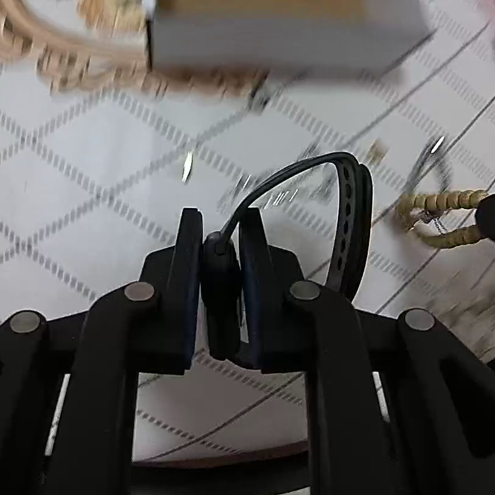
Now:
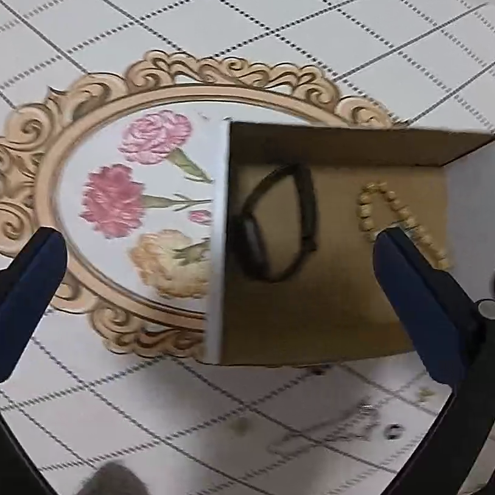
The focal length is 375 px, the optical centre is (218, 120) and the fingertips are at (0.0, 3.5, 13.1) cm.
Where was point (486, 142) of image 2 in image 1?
out of view
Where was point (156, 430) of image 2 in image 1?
[100, 181]
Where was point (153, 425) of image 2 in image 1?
[97, 176]
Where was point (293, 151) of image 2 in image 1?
out of view
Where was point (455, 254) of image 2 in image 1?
[373, 14]
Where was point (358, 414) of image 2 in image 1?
[309, 169]
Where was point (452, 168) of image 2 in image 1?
out of view
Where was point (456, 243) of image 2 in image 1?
[372, 6]
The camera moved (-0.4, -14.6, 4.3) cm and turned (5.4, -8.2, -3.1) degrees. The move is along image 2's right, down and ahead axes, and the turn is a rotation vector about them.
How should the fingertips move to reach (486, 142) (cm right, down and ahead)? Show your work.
Match in image 1: out of view, so can't triangulate
Estimated depth ≈ 19.4 cm
Right of the camera ≈ 17.2 cm
Down from the camera ≈ 1.4 cm
Offset = (right, down, depth) - fingertips = (17.2, 1.4, 19.4) - (0.0, 3.5, 13.1) = (17.2, -2.1, 6.3) cm
Is that point where the fingertips would close? no
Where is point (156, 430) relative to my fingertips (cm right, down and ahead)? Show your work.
Match in image 1: (100, 181)
Lens distortion: too large to triangulate
Estimated depth ≈ 18.0 cm
Right of the camera ≈ -4.0 cm
Down from the camera ≈ 20.3 cm
Offset = (right, down, depth) - fingertips = (-4.0, 20.3, 18.0) - (0.0, 3.5, 13.1) = (-4.0, 16.8, 4.9) cm
Is that point where the fingertips would close? no
